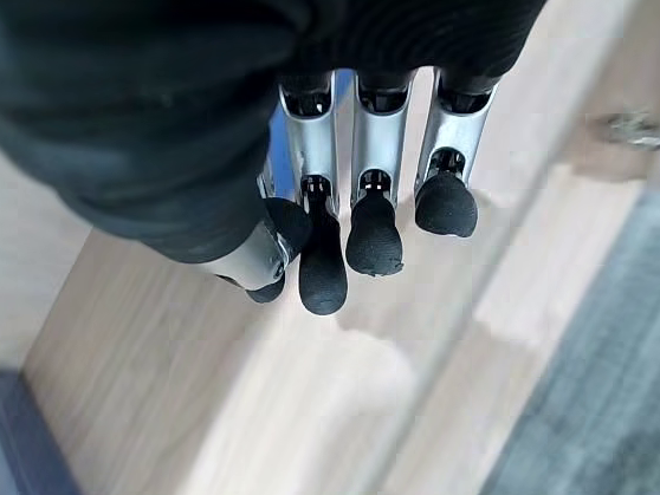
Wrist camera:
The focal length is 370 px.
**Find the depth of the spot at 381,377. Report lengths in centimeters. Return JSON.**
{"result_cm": 20.3}

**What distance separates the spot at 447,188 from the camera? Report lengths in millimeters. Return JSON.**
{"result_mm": 125}

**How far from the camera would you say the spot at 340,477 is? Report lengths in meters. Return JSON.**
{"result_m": 0.195}

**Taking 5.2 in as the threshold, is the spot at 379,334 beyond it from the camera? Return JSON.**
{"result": true}

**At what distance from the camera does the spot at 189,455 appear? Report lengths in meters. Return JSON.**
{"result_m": 0.229}

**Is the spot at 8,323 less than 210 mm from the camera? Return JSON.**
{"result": false}

